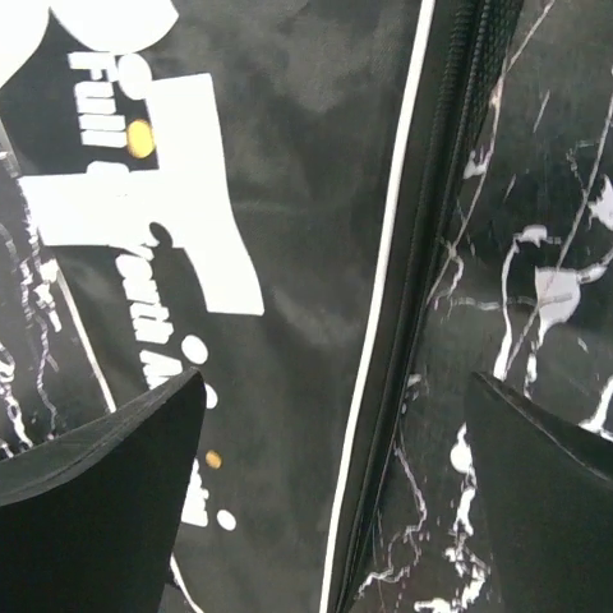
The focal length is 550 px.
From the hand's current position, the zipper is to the right.
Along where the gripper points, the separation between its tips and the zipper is 53 millimetres.
